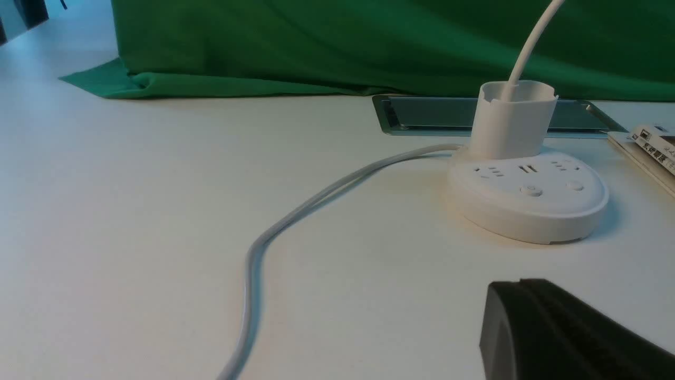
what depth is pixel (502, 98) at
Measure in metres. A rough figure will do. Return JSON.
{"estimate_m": 0.42}
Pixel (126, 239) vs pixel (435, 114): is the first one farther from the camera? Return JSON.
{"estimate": false}
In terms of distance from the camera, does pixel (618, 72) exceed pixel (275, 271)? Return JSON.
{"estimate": true}
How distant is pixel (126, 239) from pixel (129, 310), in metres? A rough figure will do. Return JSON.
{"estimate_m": 0.08}
